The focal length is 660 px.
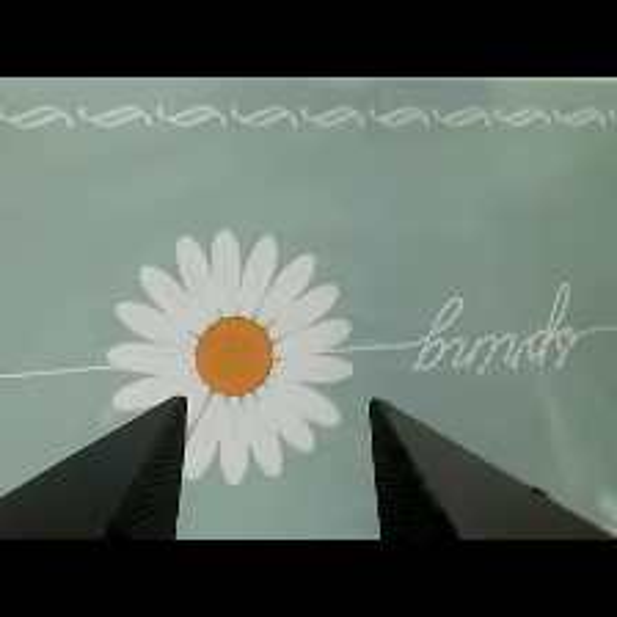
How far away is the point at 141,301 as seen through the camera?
30.7 centimetres

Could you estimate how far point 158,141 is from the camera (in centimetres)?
30.5

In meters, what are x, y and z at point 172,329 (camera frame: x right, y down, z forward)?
(-0.054, 0.005, 0.311)

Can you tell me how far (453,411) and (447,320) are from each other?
0.048 m

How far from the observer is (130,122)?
0.990 feet

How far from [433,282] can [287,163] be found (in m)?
0.097

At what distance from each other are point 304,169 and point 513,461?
19.3 centimetres

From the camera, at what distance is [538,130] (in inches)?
13.83

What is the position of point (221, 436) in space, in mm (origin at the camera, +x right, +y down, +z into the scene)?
(-32, 57, 320)

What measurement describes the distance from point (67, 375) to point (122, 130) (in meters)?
0.115

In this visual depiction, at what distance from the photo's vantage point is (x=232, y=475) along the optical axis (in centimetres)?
32.2

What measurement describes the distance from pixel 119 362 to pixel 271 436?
3.21 inches

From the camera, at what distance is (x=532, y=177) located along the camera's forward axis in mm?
352

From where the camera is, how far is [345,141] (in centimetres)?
32.7

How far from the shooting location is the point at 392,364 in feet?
1.113

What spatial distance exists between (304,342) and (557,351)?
0.472 ft

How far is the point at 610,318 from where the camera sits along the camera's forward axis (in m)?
0.369

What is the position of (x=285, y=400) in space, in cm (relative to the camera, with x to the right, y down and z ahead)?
(-0.1, 4.0, 32.6)
